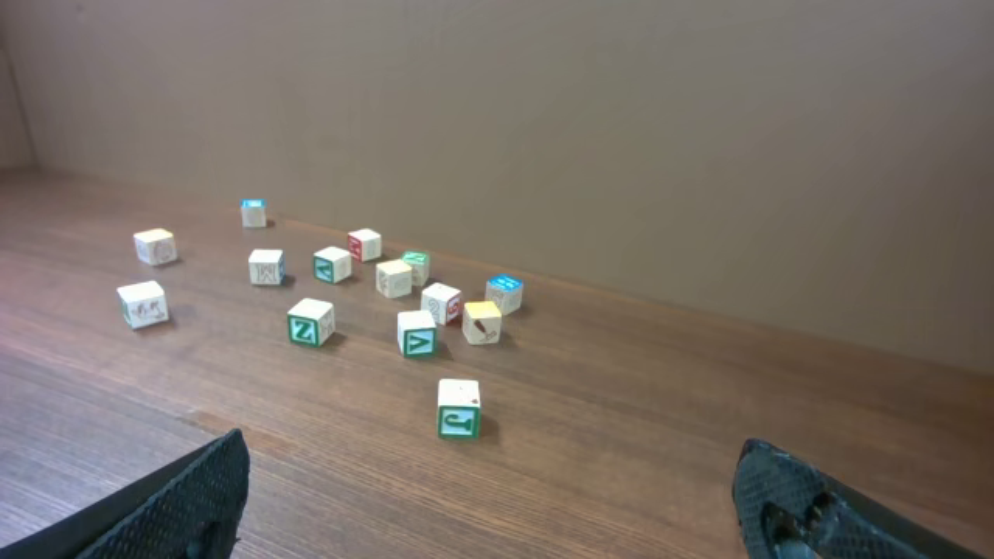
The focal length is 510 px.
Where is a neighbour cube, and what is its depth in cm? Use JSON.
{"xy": [415, 323], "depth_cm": 44.5}
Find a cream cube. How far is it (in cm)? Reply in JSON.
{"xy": [152, 241], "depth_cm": 55.2}
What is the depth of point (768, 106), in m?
0.502
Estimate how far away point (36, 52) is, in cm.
76.9
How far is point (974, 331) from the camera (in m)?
0.519
